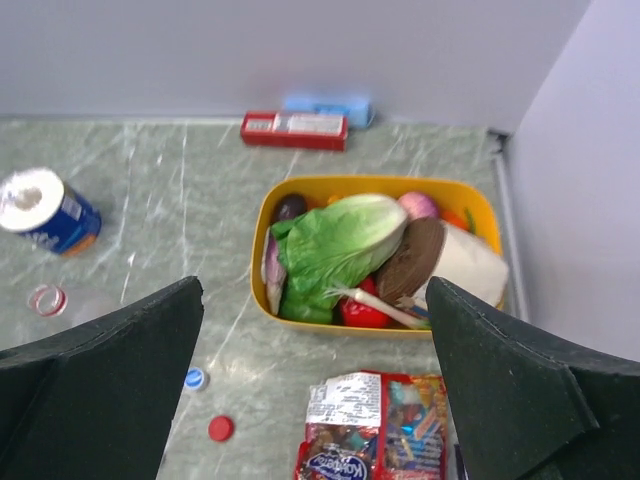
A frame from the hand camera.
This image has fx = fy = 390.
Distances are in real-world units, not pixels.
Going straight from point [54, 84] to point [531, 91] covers 0.831 meters.
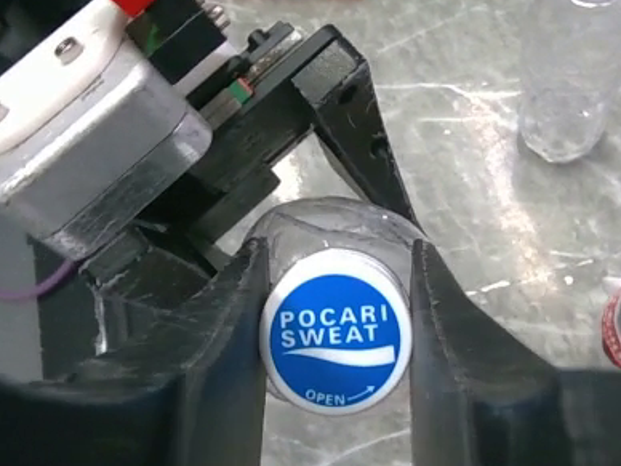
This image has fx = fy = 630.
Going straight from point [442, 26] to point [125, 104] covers 0.432 meters.
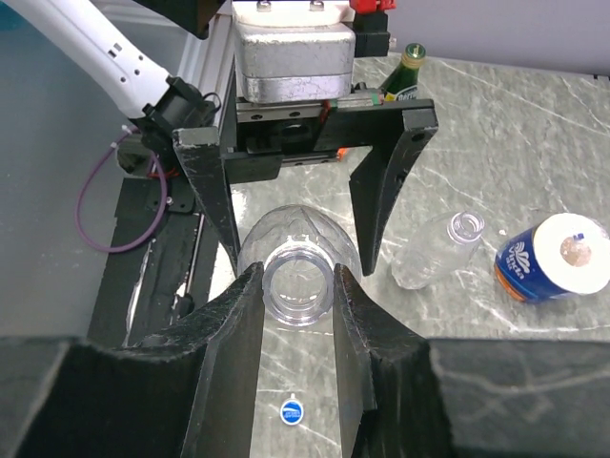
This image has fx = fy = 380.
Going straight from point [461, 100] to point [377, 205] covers 0.519 meters.
